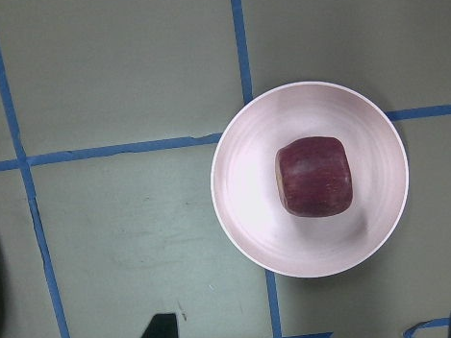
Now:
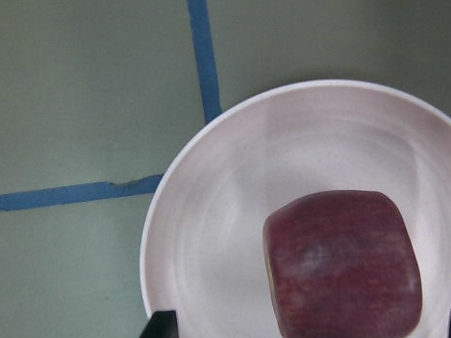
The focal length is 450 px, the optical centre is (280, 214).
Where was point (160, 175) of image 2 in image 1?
[220, 133]
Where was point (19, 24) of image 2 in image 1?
[147, 51]
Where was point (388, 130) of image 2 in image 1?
[341, 108]
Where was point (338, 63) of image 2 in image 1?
[315, 73]
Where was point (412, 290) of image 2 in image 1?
[346, 181]
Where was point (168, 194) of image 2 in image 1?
[226, 141]
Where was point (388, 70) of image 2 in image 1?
[342, 77]
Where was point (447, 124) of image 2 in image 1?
[370, 105]
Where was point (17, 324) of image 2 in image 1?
[135, 218]
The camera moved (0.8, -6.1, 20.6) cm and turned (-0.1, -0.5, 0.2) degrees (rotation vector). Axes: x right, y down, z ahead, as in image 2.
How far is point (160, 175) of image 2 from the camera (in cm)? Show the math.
Same point in image 1: (220, 133)
Lens distortion: small
Without the rotation = (220, 133) rotated by (0.1, 0.5, -0.2) degrees = (224, 132)
Shift in x = 224 - 160 = 64 px
Pixels from centre = 224 - 280 = -56 px
Depth = (focal length × move right - pixels from centre × move ahead) / shift = (450 × 0.8 - (-56) × 20.6) / 64 = (360 - (-1153.6)) / 64 = 1513.6 / 64 = 23.6 cm
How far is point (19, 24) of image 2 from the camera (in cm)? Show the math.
Same point in image 1: (147, 51)
Lens distortion: small
Without the rotation = (147, 51) rotated by (0.1, 0.5, -0.2) degrees = (151, 51)
Shift in x = 151 - 19 = 132 px
Pixels from centre = 151 - 280 = -129 px
Depth = (focal length × move right - pixels from centre × move ahead) / shift = (450 × 0.8 - (-129) × 20.6) / 132 = (360 - (-2657.4)) / 132 = 3017.4 / 132 = 22.9 cm
